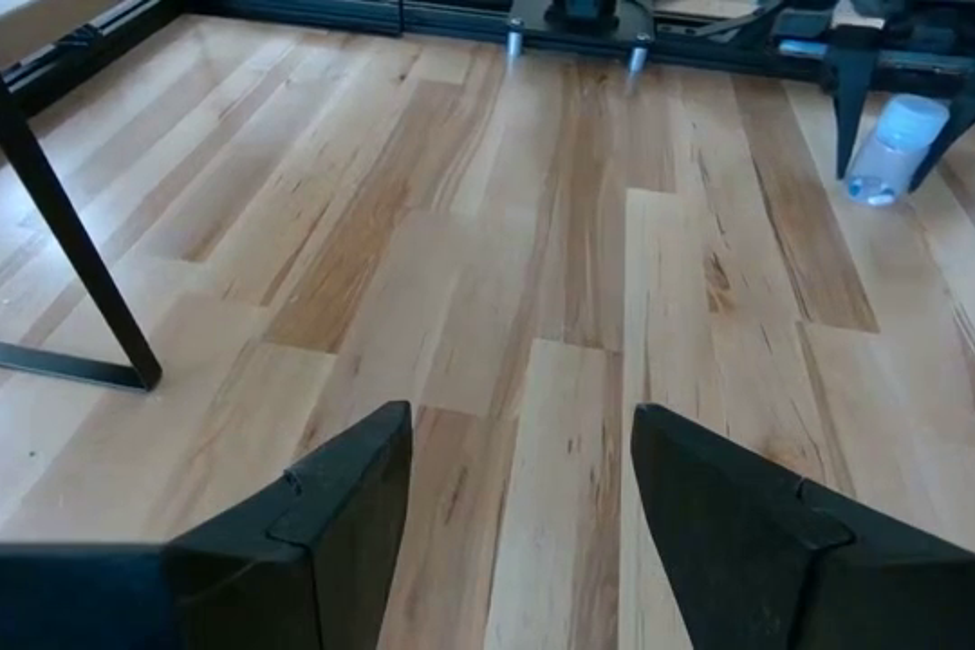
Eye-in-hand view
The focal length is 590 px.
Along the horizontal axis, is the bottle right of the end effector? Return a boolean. True
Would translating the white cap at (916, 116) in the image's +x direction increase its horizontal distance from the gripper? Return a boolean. True
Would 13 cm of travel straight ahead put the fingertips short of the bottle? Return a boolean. True
